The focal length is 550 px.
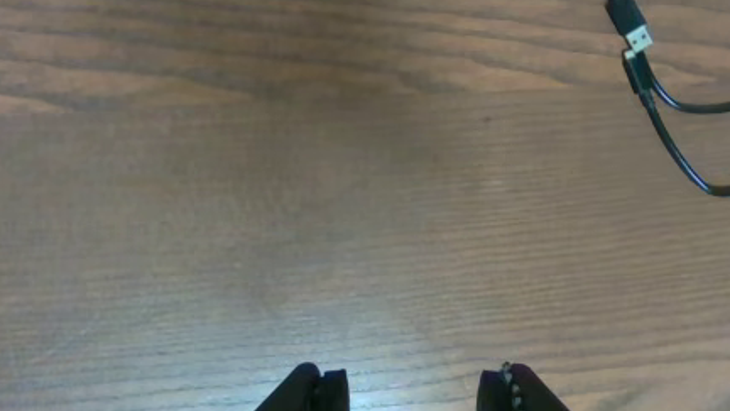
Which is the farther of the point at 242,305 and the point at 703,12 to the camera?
the point at 703,12

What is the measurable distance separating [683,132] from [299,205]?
0.783ft

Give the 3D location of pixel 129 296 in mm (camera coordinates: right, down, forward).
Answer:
(-111, 43, 271)

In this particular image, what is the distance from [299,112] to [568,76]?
15.9 centimetres

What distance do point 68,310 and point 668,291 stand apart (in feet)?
1.053

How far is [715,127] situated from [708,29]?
65mm

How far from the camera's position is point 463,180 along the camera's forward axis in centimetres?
30.0

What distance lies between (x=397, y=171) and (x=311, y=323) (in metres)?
0.091

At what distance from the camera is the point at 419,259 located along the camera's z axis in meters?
0.293

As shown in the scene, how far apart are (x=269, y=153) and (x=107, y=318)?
4.29 inches

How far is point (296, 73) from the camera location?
0.293 meters

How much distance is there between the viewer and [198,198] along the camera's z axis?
0.279m

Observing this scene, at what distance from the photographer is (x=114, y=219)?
273mm

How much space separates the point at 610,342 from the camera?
0.304 m

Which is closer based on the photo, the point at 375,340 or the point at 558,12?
the point at 375,340

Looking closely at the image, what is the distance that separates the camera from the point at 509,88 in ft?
1.016

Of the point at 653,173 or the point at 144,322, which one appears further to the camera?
the point at 653,173

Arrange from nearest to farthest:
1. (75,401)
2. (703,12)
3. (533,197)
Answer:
(75,401)
(533,197)
(703,12)

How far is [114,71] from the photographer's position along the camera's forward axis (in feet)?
0.916

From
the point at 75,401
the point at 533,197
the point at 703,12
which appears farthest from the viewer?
the point at 703,12

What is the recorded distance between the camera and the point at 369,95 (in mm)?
297

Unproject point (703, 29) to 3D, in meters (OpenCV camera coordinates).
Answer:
(0.219, -0.114, 0.334)

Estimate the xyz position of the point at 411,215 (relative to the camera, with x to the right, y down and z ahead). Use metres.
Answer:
(0.026, 0.005, 0.294)
